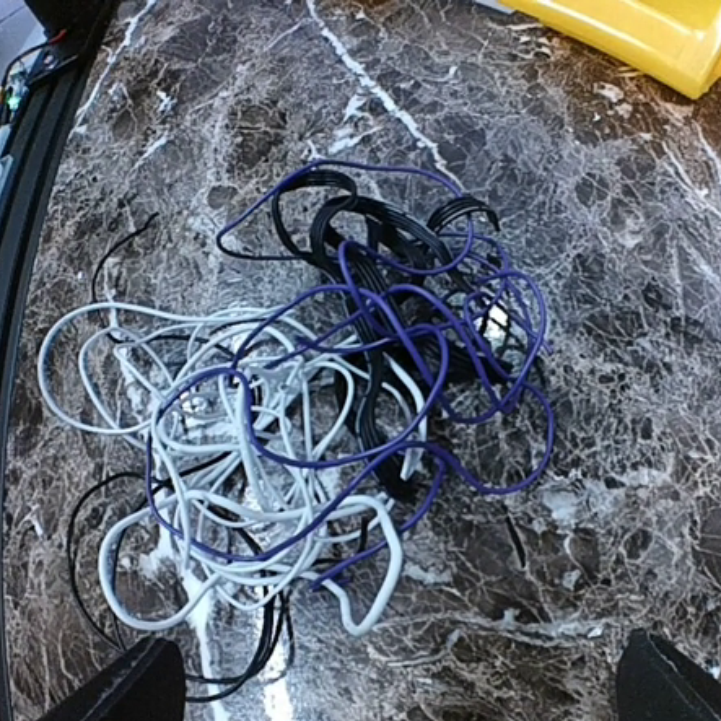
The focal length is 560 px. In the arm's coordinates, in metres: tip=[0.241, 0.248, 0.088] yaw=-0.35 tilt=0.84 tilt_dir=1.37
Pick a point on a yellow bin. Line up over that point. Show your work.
Yellow bin: at (690, 44)
Going straight down, the gripper lands at: (441, 646)
Offset right in the picture ≈ 0.122 m
Offset up in the picture ≈ 0.221 m
Picture right, in the arm's axes = (cos(yaw), sin(yaw)) = (cos(-0.35), sin(-0.35)) = (0.939, -0.343)
Picture up, in the arm's axes = (-sin(yaw), cos(yaw)) = (0.343, 0.939)
Move = offset right · picture right + offset up · picture up = 0.122 · (0.939, -0.343) + 0.221 · (0.343, 0.939) = (0.190, 0.166) m
New position = tip + move = (0.241, 0.248) + (0.190, 0.166) = (0.431, 0.414) m
Length of the move = √(0.190² + 0.166²) = 0.252 m
Lined up before moving (within 0.02 m)? 0.252 ≥ 0.02, so no
